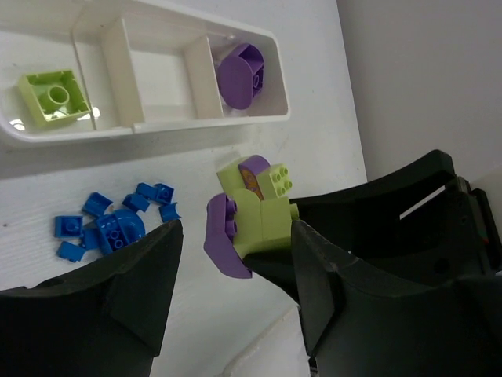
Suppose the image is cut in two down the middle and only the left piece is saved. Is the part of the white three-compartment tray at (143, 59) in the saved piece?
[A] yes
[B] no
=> A
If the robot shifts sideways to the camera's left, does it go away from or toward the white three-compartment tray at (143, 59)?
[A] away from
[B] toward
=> B
